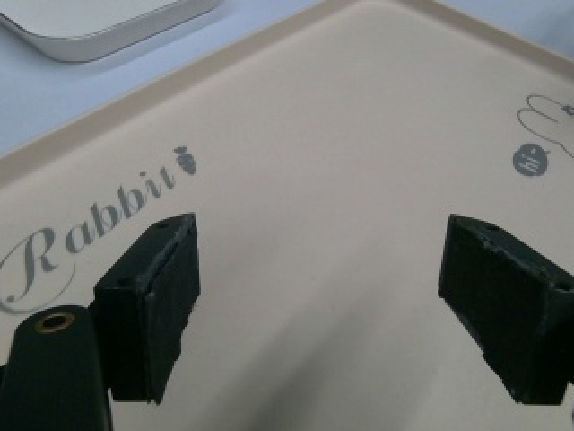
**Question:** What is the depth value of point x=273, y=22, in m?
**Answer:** Approximately 0.269 m.

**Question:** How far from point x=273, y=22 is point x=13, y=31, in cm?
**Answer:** Approximately 17.1 cm.

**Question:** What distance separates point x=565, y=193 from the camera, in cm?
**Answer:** Approximately 21.5 cm.

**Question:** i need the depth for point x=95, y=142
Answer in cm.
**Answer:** Approximately 19.8 cm.

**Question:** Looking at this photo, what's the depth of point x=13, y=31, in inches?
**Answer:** Approximately 9.9 in.

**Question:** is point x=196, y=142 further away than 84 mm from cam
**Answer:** Yes.

